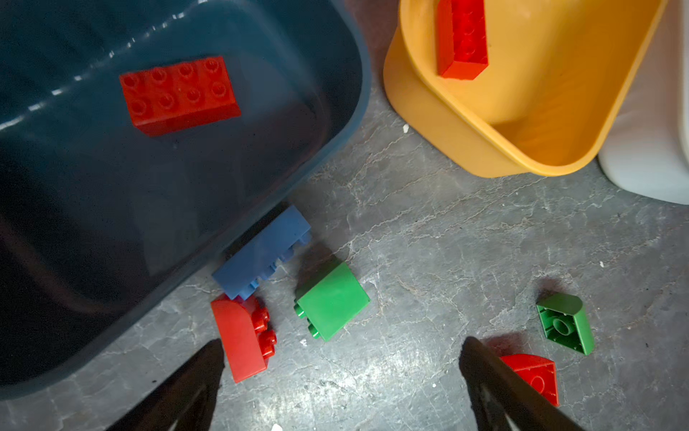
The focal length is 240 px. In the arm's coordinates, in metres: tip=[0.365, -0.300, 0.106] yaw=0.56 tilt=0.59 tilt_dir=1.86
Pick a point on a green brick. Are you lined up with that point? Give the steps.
Green brick: at (332, 300)
Spot straight below the gripper: (322, 309)
Offset right in the image ≈ 0.006 m
Offset up in the image ≈ 0.004 m
Image right, in the arm's axes = (cos(yaw), sin(yaw)) = (cos(0.56), sin(0.56)) = (0.847, 0.531)
Image up, in the arm's axes = (-sin(yaw), cos(yaw)) = (-0.531, 0.847)
Move = offset right · image right + offset up · image up = 0.006 · (0.847, 0.531) + 0.004 · (-0.531, 0.847) = (0.003, 0.007) m
New position = tip + move = (0.365, -0.300) + (0.003, 0.007) = (0.368, -0.293) m
Length of the move = √(0.003² + 0.007²) = 0.008 m
Lined up (within 0.02 m)? 0.008 < 0.02, so yes
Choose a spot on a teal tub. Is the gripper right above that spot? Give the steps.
Teal tub: at (363, 85)
Spot straight below the gripper: (322, 309)
Offset right in the image ≈ 0.018 m
Offset up in the image ≈ 0.119 m
Image right, in the arm's axes = (cos(yaw), sin(yaw)) = (cos(0.56), sin(0.56)) = (0.847, 0.531)
Image up, in the arm's axes = (-sin(yaw), cos(yaw)) = (-0.531, 0.847)
Move = offset right · image right + offset up · image up = 0.018 · (0.847, 0.531) + 0.119 · (-0.531, 0.847) = (-0.048, 0.110) m
New position = tip + move = (0.365, -0.300) + (-0.048, 0.110) = (0.317, -0.190) m
Length of the move = √((-0.048)² + 0.110²) = 0.120 m
Lined up (within 0.02 m)? 0.120 ≥ 0.02, so no
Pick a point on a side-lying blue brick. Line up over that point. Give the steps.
Side-lying blue brick: at (261, 253)
Spot straight below the gripper: (322, 309)
Offset right in the image ≈ -0.038 m
Offset up in the image ≈ 0.033 m
Image right, in the arm's axes = (cos(yaw), sin(yaw)) = (cos(0.56), sin(0.56)) = (0.847, 0.531)
Image up, in the arm's axes = (-sin(yaw), cos(yaw)) = (-0.531, 0.847)
Move = offset right · image right + offset up · image up = -0.038 · (0.847, 0.531) + 0.033 · (-0.531, 0.847) = (-0.050, 0.008) m
New position = tip + move = (0.365, -0.300) + (-0.050, 0.008) = (0.315, -0.292) m
Length of the move = √((-0.050)² + 0.008²) = 0.051 m
Lined up before moving (within 0.02 m)? 0.051 ≥ 0.02, so no
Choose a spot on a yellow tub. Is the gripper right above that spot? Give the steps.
Yellow tub: at (447, 123)
Spot straight below the gripper: (322, 309)
Offset right in the image ≈ 0.084 m
Offset up in the image ≈ 0.115 m
Image right, in the arm's axes = (cos(yaw), sin(yaw)) = (cos(0.56), sin(0.56)) = (0.847, 0.531)
Image up, in the arm's axes = (-sin(yaw), cos(yaw)) = (-0.531, 0.847)
Move = offset right · image right + offset up · image up = 0.084 · (0.847, 0.531) + 0.115 · (-0.531, 0.847) = (0.010, 0.142) m
New position = tip + move = (0.365, -0.300) + (0.010, 0.142) = (0.375, -0.158) m
Length of the move = √(0.010² + 0.142²) = 0.142 m
Lined up (within 0.02 m)? 0.142 ≥ 0.02, so no
